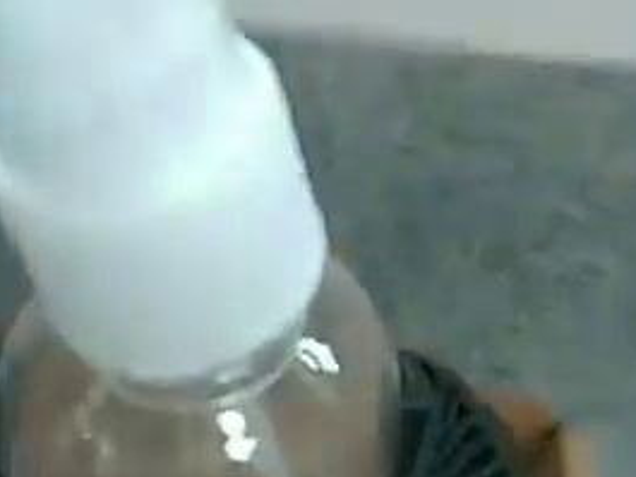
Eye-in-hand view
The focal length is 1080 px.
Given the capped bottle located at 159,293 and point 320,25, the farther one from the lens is point 320,25.
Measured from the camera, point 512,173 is twenty-eight centimetres away.
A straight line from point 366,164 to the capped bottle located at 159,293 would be nineteen centimetres long.
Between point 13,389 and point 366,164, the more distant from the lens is point 366,164.
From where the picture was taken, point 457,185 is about twenty-eight centimetres away.
